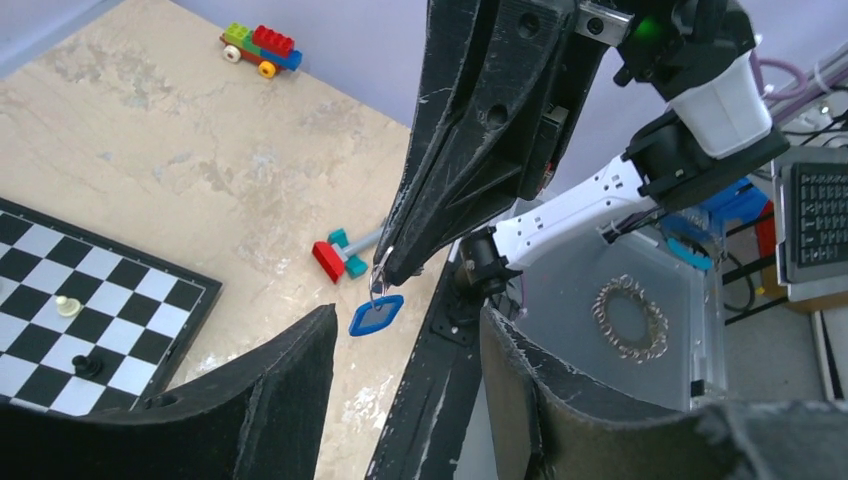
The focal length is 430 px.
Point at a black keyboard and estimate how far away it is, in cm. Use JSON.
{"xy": [820, 179], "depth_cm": 53.2}
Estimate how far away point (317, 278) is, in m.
0.642
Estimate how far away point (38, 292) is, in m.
0.495
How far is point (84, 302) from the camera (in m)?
0.505
